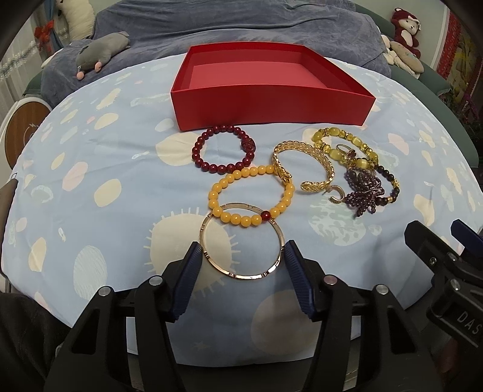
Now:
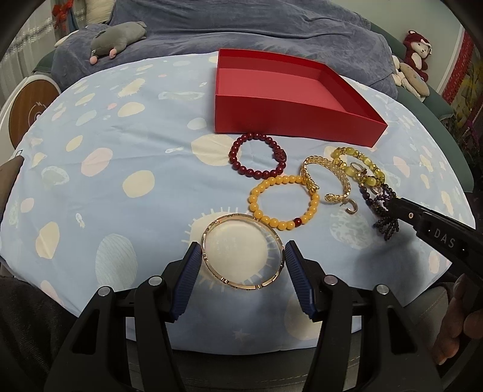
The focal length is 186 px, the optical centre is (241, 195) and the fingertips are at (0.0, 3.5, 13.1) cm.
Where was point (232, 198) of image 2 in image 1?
[193, 198]
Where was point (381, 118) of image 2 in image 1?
[369, 93]
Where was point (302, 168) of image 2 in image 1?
[273, 156]
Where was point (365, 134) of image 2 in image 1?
[351, 111]
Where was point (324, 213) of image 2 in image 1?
[301, 204]
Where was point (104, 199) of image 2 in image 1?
[80, 211]
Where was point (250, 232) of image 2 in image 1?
[213, 233]
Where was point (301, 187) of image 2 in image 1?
[273, 178]
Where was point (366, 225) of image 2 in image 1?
[357, 214]
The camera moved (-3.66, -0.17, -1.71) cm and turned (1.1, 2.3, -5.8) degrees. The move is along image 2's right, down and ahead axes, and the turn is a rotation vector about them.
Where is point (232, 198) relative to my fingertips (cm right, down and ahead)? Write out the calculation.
Same point in image 1: (193, 198)
Lens distortion: small
Corrected for the turn = (193, 198) rotated by (-1.1, -2.3, 5.8) degrees = (185, 196)
Disparity in x = 185 - 232 = -47 px
Pixels from centre = 185 - 241 = -56 px
Depth = (focal length × move right - pixels from centre × move ahead) / disparity = (186 × (-3.66) - (-56) × (-1.71)) / (-47) = (-680.76 - 95.76) / (-47) = -776.52 / (-47) = 16.5 cm
Right of the camera = (x - centre x) × depth / focal length = (232 - 241) × 16.5 / 186 = -0.8 cm
Down from the camera = (y - centre y) × depth / focal length = (198 - 195) × 16.5 / 186 = 0.3 cm
From the fingertips = (right, down, depth) - fingertips = (-0.8, 0.3, 16.5) - (0.0, 3.5, 13.1) = (-0.8, -3.2, 3.4) cm
Between the fingers? no
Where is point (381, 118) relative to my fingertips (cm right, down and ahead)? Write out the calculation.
Same point in image 1: (369, 93)
Lens distortion: too large to triangulate
Depth by eye ≈ 20.1 cm
Right of the camera ≈ 20.8 cm
Down from the camera ≈ -11.5 cm
From the fingertips = (right, down, depth) - fingertips = (20.8, -11.5, 20.1) - (0.0, 3.5, 13.1) = (20.8, -15.0, 7.0) cm
Between the fingers? no
